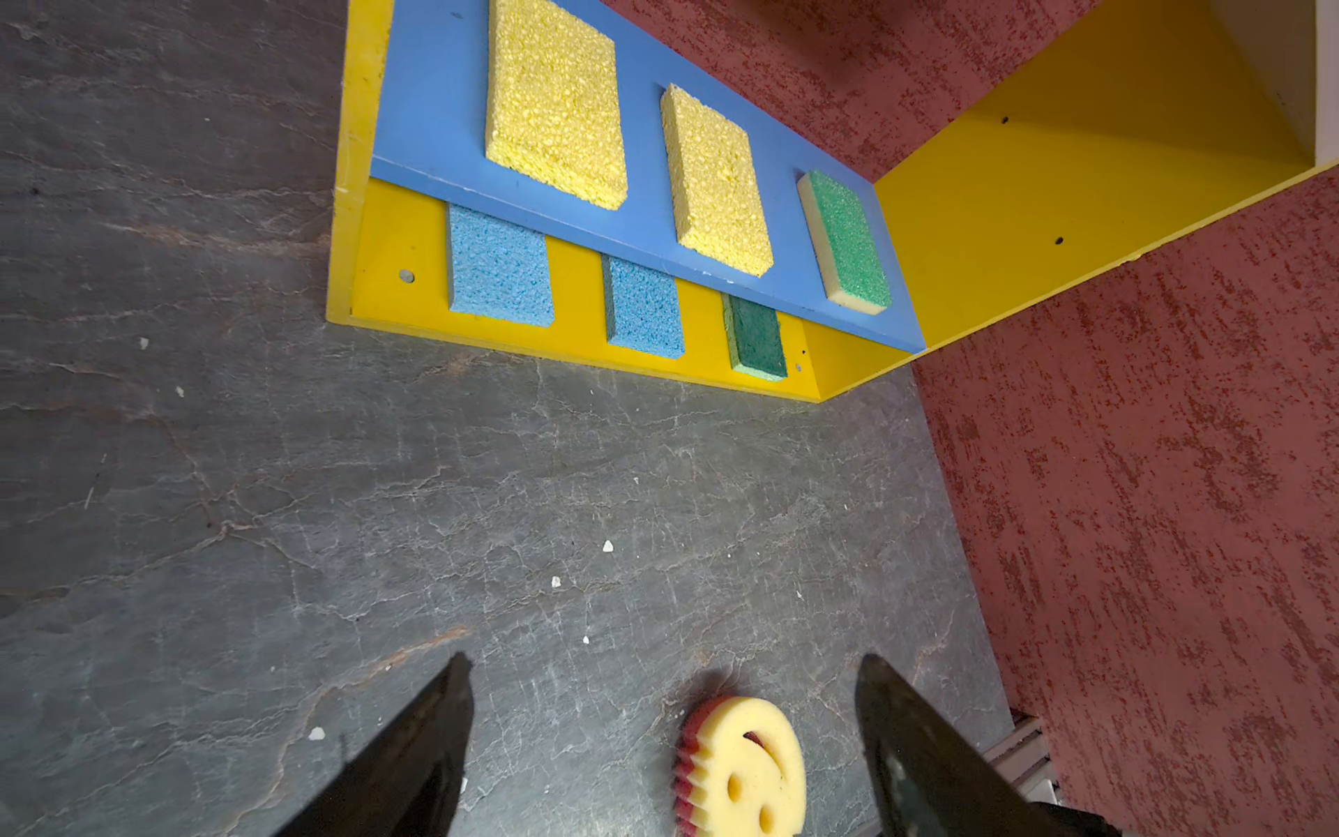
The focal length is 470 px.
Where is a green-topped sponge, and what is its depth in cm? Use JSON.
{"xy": [834, 210], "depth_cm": 41.3}
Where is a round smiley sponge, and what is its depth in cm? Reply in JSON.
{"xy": [741, 762], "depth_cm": 33.0}
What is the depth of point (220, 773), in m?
0.215
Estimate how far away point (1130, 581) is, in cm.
59.8
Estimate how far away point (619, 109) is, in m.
0.286
